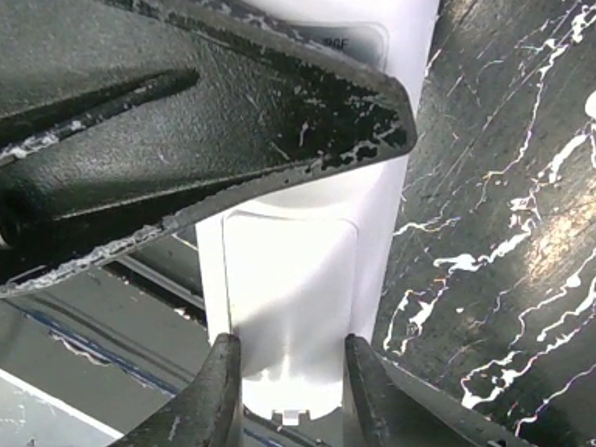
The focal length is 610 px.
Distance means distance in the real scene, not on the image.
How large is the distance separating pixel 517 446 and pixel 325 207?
1.025 ft

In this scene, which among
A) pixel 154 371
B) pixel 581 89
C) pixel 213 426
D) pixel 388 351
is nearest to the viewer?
pixel 213 426

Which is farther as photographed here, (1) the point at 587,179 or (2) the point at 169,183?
(1) the point at 587,179

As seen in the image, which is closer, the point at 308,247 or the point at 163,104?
the point at 163,104

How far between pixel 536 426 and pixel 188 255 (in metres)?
0.232

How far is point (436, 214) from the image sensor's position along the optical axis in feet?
1.011

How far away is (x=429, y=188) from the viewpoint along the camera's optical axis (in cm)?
30.3

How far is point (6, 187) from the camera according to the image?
108 mm

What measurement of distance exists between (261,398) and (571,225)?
212mm

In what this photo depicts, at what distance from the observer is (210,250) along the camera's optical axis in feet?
0.430

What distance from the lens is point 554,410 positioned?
0.349 meters

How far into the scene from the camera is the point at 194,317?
364 mm

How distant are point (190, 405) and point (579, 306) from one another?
0.910 ft

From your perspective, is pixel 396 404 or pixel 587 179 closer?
pixel 396 404

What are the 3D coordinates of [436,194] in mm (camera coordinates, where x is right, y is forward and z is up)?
(69, 304, 14)

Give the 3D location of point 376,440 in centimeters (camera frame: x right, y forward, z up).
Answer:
(1.1, 8.2, -3.0)

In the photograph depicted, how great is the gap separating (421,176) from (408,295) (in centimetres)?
7.0

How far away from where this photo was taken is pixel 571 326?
323 millimetres

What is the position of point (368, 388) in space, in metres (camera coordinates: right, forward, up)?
(0.012, 0.103, -0.029)

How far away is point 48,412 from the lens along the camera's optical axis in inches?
16.51

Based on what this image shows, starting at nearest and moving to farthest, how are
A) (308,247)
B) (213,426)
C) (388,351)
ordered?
(213,426)
(308,247)
(388,351)

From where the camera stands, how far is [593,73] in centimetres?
26.7

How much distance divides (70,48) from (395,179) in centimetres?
6.3
